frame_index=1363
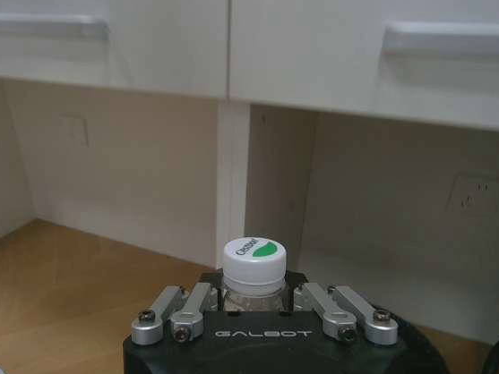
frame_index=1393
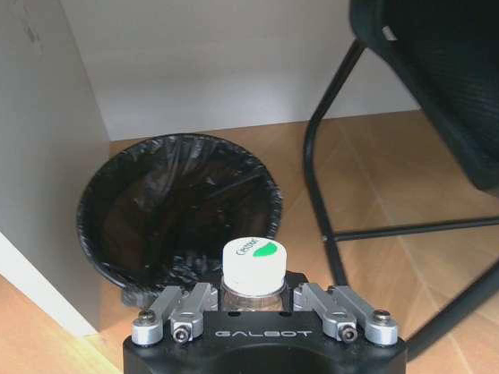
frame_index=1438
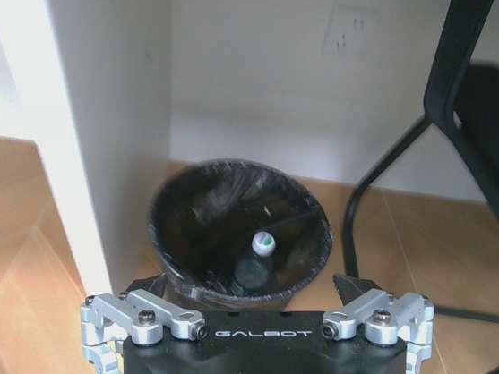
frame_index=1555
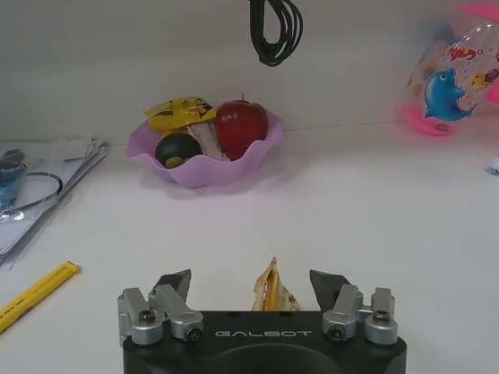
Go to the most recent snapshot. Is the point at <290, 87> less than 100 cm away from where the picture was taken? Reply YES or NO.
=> YES
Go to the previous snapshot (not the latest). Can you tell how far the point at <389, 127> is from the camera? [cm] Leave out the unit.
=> 85.2
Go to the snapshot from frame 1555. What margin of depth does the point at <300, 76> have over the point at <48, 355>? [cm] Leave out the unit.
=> 30.5
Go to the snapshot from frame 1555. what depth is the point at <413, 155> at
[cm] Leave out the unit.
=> 49.5
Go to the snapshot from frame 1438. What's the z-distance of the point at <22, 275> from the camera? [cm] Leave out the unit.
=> 65.5
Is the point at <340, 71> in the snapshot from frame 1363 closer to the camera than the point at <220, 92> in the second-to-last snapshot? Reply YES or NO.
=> YES
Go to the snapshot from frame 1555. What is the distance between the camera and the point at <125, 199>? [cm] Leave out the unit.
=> 43.9
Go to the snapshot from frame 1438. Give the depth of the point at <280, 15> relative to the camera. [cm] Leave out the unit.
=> 68.1
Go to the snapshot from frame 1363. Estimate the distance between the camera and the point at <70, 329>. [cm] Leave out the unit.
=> 76.6
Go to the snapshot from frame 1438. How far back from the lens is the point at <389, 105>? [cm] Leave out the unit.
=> 81.3
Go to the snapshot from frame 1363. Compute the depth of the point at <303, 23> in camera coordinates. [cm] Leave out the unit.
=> 30.0
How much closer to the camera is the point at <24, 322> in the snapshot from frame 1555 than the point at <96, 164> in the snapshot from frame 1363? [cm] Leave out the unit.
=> 71.8
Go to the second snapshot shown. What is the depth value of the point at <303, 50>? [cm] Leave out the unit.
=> 84.9
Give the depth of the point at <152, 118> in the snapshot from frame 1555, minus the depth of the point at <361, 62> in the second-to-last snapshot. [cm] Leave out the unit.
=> -26.5
